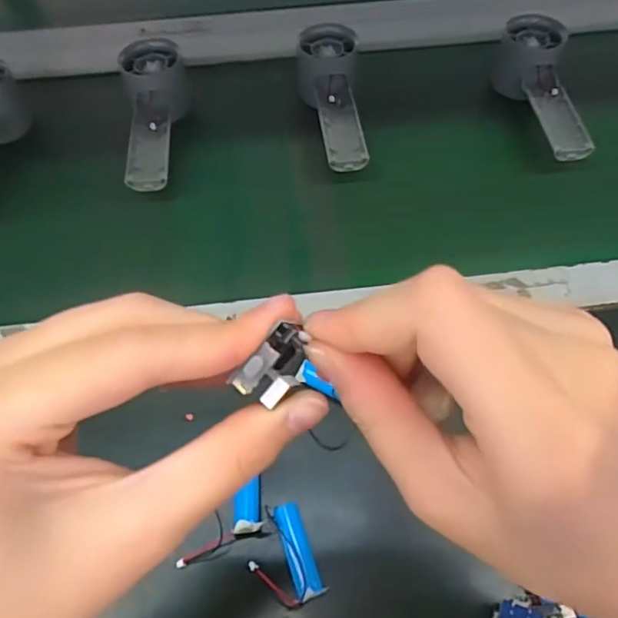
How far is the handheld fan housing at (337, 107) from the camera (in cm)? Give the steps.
Opposite edges: (323, 23), (339, 172)
True size: about 13.4 cm
Size in pixels = sqrt((339 - 323)^2 + (172 - 23)^2) = 150 px
Focal length: about 550 px
Distance = focal length * true size / size in pixels = 550 * 13.4 / 150 = 49.1 cm
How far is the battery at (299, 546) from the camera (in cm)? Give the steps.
Opposite edges: (281, 504), (314, 598)
True size: about 5.7 cm
Size in pixels = sqrt((314 - 281)^2 + (598 - 504)^2) = 100 px
Distance = focal length * true size / size in pixels = 550 * 5.7 / 100 = 31.4 cm
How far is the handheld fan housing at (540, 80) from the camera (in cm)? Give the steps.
Opposite edges: (526, 13), (561, 161)
True size: about 13.8 cm
Size in pixels = sqrt((561 - 526)^2 + (161 - 13)^2) = 152 px
Distance = focal length * true size / size in pixels = 550 * 13.8 / 152 = 49.9 cm
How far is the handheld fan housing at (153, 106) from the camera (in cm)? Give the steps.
Opposite edges: (150, 38), (158, 191)
True size: about 13.7 cm
Size in pixels = sqrt((158 - 150)^2 + (191 - 38)^2) = 153 px
Distance = focal length * true size / size in pixels = 550 * 13.7 / 153 = 49.2 cm
